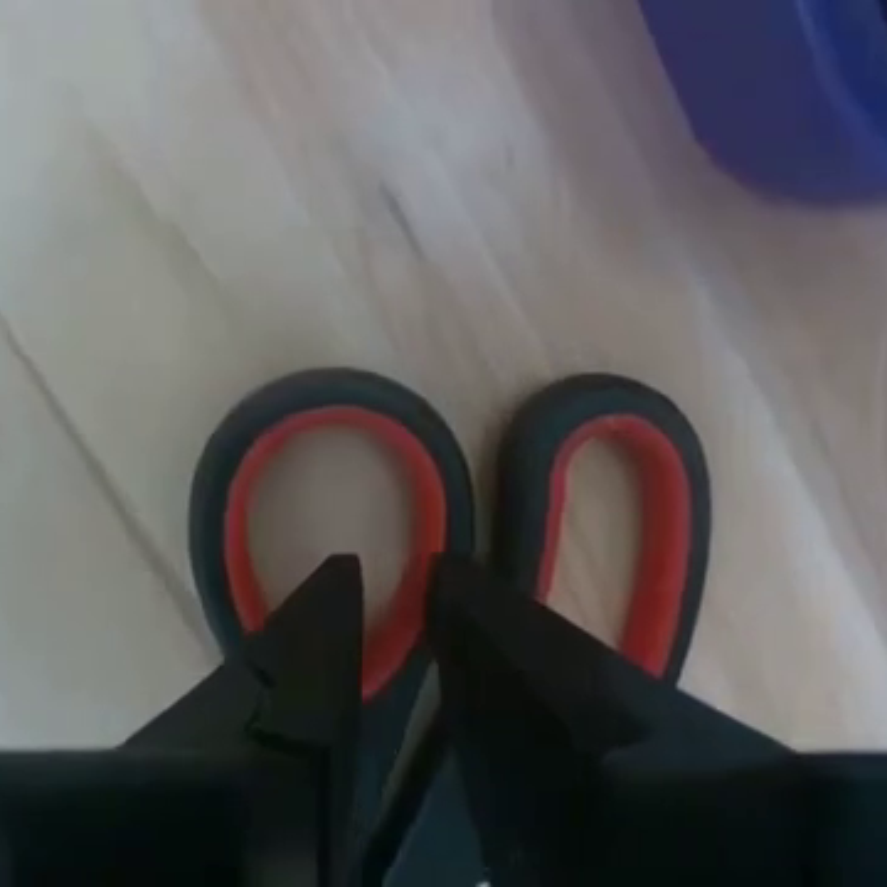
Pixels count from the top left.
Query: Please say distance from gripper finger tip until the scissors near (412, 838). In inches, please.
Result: 1.3
